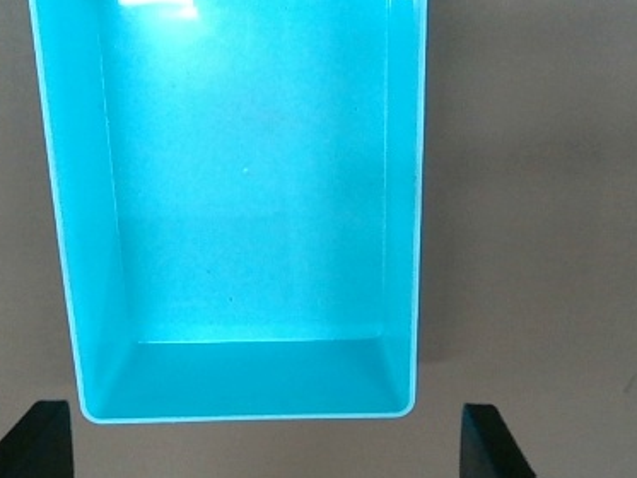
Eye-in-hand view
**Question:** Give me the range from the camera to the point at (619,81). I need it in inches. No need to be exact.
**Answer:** around 20 inches

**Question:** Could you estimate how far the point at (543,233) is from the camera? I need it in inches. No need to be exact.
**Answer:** around 22 inches

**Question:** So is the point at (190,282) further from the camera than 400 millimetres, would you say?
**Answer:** yep

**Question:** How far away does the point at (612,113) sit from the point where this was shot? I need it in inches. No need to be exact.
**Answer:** around 21 inches

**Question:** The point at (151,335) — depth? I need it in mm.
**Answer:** around 577 millimetres

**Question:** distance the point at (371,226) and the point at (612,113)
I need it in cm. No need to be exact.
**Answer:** around 21 centimetres

